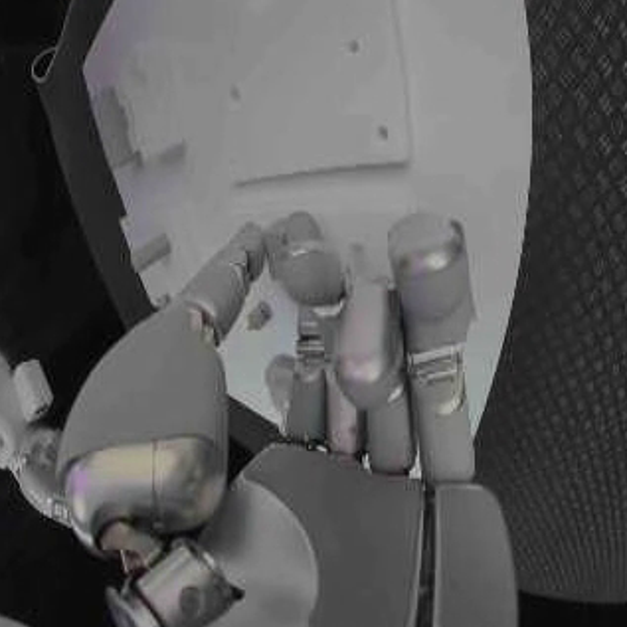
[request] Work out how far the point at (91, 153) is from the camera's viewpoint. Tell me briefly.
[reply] Approximately 27.1 centimeters.
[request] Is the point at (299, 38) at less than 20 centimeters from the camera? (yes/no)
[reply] Yes.
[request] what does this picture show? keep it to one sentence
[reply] a grey robotic hand with jointed fingers reaches over a pale surface with a flat square-cornered piece on it, with a dark textured area off to the right.
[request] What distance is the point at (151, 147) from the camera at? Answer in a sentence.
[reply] I'd say 16.8 centimeters.
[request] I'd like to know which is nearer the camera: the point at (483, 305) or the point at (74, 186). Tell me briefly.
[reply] The point at (483, 305), I think.
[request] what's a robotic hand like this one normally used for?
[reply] gripping and handling objects
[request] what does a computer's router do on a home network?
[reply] directs traffic between devices and the internet
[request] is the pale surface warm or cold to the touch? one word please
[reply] unknown
